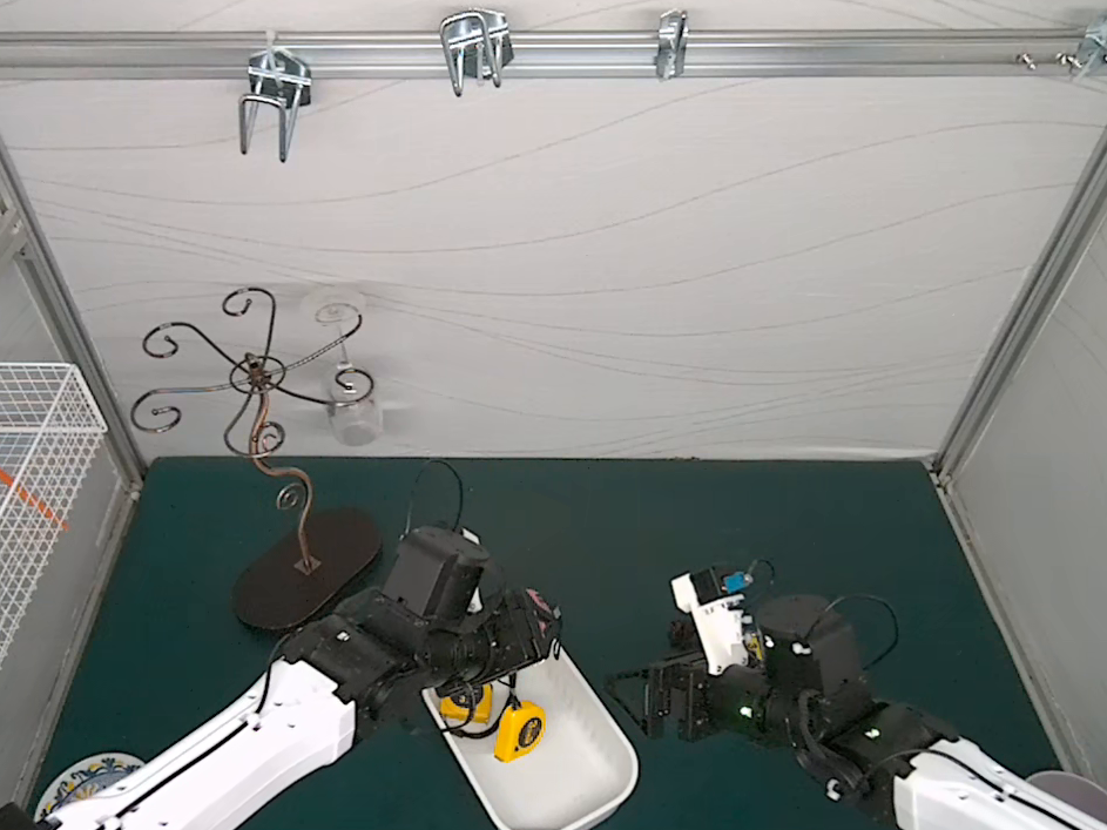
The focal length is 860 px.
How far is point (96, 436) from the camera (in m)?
0.804
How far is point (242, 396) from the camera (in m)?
0.858
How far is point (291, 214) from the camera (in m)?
0.974
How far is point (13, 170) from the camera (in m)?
0.915
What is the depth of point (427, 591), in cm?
61.1
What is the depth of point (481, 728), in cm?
95.7
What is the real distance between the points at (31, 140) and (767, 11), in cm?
75.4
